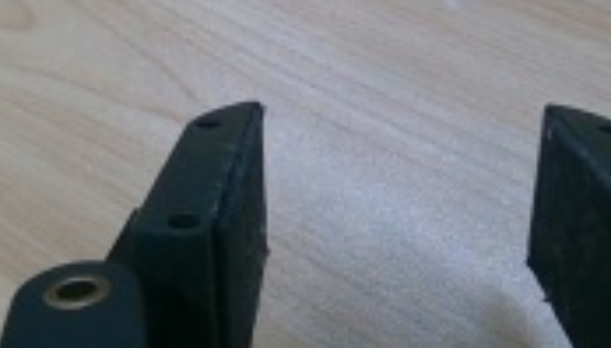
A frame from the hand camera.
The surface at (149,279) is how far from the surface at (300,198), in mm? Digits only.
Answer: 61
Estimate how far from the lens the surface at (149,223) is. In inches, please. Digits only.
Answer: 2.9
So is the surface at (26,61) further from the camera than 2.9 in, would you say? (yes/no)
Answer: Yes
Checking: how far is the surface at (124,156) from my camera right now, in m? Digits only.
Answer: 0.141
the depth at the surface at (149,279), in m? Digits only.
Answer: 0.074
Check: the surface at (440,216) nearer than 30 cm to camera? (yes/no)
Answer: Yes
